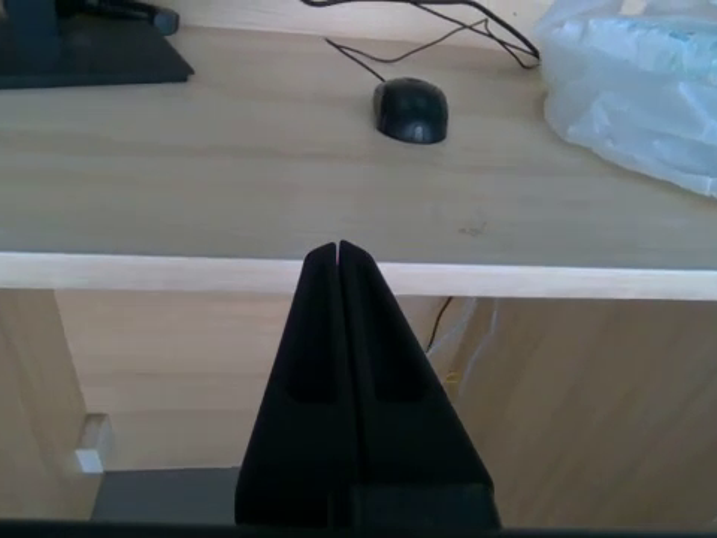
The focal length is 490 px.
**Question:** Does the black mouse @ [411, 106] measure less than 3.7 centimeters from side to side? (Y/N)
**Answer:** N

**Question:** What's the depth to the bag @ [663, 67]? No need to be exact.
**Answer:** Close to 32 centimeters.

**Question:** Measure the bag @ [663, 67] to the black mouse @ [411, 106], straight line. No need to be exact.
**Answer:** Close to 17 centimeters.

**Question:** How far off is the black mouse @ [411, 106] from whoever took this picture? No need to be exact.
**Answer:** It's 34 centimeters away.

